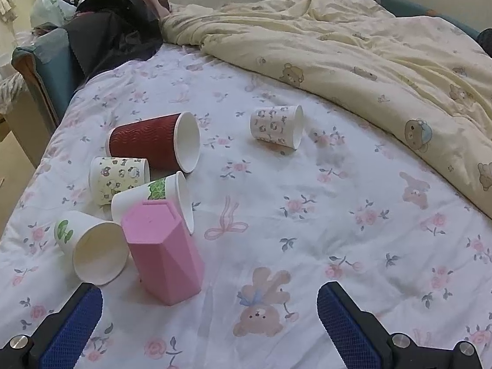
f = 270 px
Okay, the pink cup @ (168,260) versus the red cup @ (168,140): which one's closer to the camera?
The pink cup.
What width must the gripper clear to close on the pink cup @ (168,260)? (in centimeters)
5.3 centimeters.
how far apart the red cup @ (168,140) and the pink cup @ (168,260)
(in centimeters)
17.8 centimeters.
